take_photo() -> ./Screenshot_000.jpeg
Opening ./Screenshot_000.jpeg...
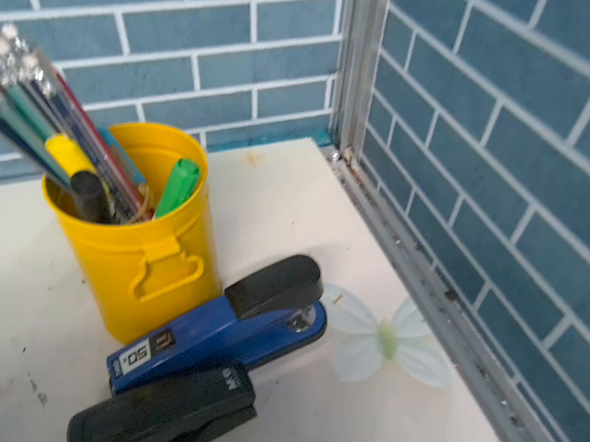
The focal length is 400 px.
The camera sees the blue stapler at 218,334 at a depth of 24.5 centimeters.
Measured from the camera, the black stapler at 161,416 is 20.7 centimeters away.
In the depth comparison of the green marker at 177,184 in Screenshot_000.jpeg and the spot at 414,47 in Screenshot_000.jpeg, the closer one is the green marker at 177,184 in Screenshot_000.jpeg.
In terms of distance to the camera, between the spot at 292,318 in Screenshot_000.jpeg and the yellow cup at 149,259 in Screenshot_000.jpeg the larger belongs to the spot at 292,318 in Screenshot_000.jpeg.
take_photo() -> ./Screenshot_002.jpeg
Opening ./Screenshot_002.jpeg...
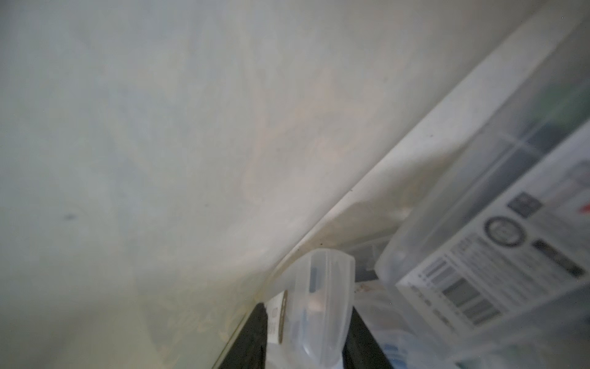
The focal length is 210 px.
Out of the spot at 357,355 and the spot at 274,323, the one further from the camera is the spot at 274,323.
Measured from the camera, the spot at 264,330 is 8.6 centimeters away.
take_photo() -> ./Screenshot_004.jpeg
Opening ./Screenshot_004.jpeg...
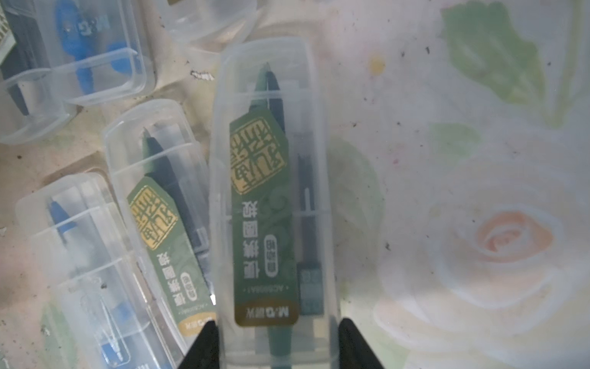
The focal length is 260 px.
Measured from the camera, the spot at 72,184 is 12.0 centimeters away.
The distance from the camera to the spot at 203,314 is 11.6 centimeters.
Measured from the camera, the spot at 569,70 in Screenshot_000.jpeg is 25.3 centimeters away.
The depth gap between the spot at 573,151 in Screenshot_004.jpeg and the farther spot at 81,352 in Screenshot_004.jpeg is 2.7 centimeters.
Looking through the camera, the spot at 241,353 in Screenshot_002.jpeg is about 6.5 centimeters away.
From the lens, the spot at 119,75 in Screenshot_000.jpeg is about 39.8 centimeters away.
